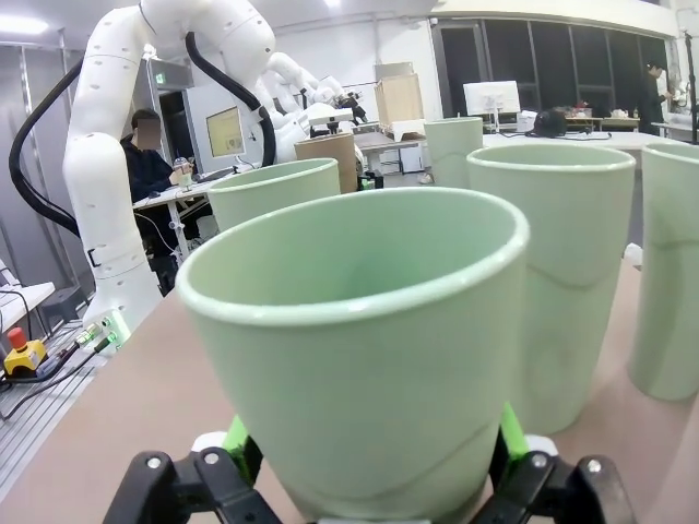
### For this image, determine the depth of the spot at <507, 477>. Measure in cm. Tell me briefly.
The distance between the lens and the spot at <507, 477> is 8.6 cm.

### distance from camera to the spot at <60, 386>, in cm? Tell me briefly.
The spot at <60, 386> appears at a camera distance of 57.9 cm.

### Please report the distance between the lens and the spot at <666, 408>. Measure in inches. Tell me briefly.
From the lens, the spot at <666, 408> is about 7.6 in away.

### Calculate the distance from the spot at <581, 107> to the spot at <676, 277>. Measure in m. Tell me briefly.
Straight-line distance, the spot at <581, 107> to the spot at <676, 277>: 6.451 m.

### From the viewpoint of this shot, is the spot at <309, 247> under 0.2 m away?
yes

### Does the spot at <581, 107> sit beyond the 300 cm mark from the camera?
yes

